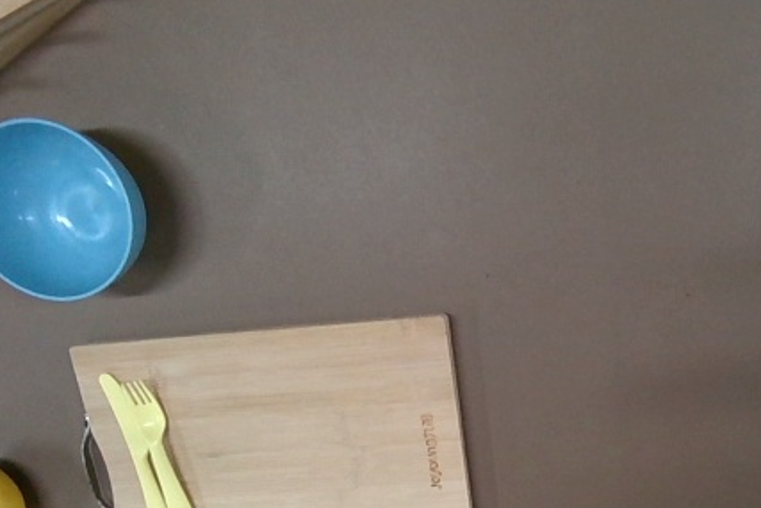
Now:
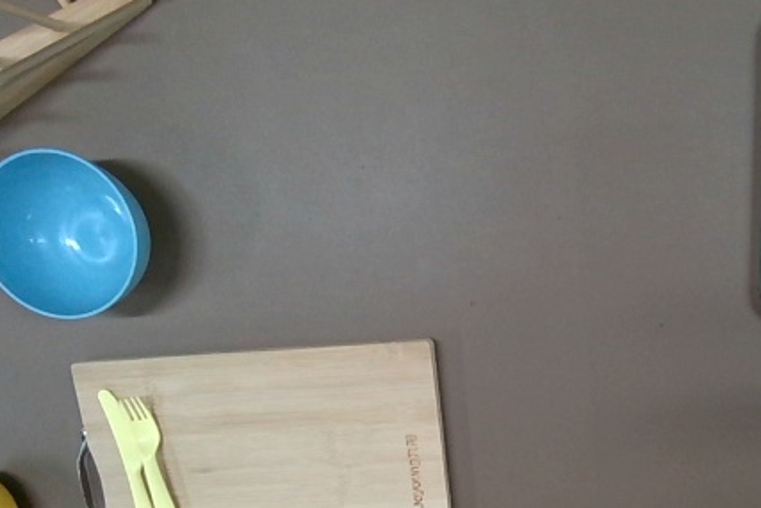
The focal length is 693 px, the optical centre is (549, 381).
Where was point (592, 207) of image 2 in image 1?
[614, 170]
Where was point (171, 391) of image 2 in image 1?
[175, 373]
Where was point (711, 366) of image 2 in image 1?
[740, 337]
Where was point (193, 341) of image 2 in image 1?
[196, 320]
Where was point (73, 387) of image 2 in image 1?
[73, 371]
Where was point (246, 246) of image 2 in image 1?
[248, 219]
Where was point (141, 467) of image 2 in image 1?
[148, 453]
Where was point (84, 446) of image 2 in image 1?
[88, 432]
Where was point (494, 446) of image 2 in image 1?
[513, 424]
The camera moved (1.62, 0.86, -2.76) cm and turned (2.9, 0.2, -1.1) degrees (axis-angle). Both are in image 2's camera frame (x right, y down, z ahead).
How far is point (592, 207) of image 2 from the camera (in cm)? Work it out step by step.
In image 1: (614, 170)
Lens distortion: small
Without the rotation = (614, 170) rotated by (-2.9, -0.2, 1.1) degrees = (614, 209)
Parallax in x = 614 - 592 = 22 px
Pixels from centre = 614 - 549 = 65 px
Depth = (focal length * move right - pixels from centre * move ahead) / parallax = (693 * 1.62 - 65 * (-2.76)) / 22 = (1122.66 - (-179.4)) / 22 = 1302.06 / 22 = 59.2 cm
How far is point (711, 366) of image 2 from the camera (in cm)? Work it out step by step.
In image 1: (740, 337)
Lens distortion: small
Without the rotation = (740, 337) rotated by (-2.9, -0.2, 1.1) degrees = (738, 376)
Parallax in x = 738 - 711 = 27 px
Pixels from centre = 738 - 549 = 189 px
Depth = (focal length * move right - pixels from centre * move ahead) / parallax = (693 * 1.62 - 189 * (-2.76)) / 27 = (1122.66 - (-521.64)) / 27 = 1644.3 / 27 = 60.9 cm
